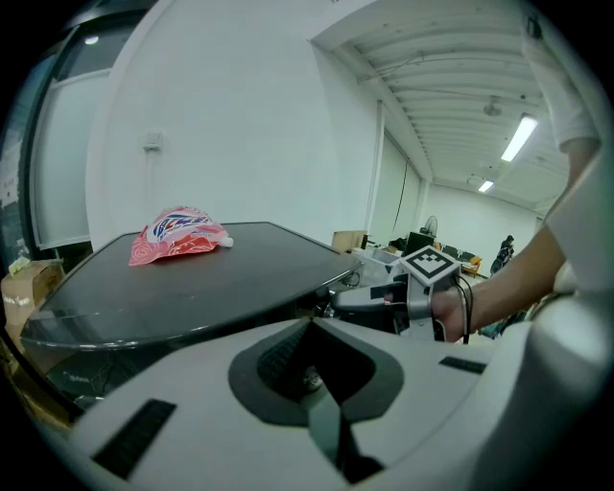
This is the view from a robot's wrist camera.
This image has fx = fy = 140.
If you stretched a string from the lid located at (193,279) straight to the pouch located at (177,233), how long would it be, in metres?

That's roughly 0.154 m.

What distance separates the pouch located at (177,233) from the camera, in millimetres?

It's roughly 244 mm from the lens.

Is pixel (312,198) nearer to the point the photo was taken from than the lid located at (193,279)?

No.

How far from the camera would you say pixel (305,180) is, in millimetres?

About 997 mm from the camera.

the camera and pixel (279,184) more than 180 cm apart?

No.

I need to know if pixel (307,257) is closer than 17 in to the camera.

Yes.

